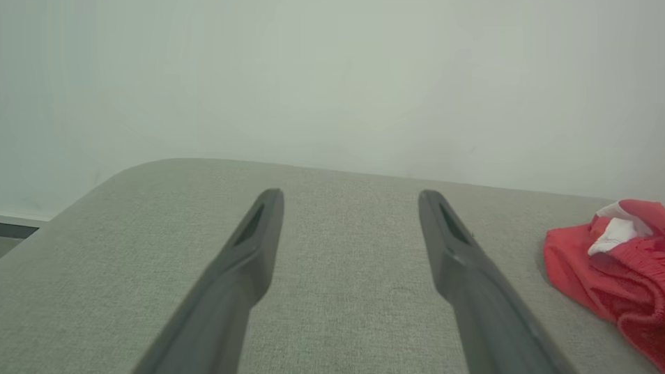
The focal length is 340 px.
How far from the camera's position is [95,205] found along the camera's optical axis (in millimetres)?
388

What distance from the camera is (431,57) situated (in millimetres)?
600

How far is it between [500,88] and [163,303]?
632 mm

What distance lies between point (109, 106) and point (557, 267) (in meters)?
0.78

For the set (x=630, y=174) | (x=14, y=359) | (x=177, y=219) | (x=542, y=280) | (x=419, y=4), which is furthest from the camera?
(x=630, y=174)

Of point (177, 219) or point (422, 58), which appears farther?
point (422, 58)

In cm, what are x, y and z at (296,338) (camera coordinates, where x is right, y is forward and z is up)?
(-2.5, 24.1, -10.9)

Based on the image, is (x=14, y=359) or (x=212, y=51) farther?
(x=212, y=51)

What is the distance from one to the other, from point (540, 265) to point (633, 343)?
9.5 cm

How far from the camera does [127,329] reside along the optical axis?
0.793 ft

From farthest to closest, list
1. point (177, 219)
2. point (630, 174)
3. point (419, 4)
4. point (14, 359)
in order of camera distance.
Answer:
point (630, 174) → point (419, 4) → point (177, 219) → point (14, 359)

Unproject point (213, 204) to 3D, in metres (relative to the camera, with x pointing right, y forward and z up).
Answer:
(-0.137, 0.395, -0.020)

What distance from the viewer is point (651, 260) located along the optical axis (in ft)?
0.82

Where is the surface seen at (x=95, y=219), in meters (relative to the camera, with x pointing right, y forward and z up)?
(-0.254, 0.362, -0.035)

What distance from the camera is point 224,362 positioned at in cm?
6.6

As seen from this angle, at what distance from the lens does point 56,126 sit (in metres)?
0.69

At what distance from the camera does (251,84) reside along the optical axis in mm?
634

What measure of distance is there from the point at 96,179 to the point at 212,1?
1.504 ft

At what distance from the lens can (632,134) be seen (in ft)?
2.11

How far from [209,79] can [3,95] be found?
0.44m

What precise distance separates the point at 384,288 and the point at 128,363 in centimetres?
19.2

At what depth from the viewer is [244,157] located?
69.6cm
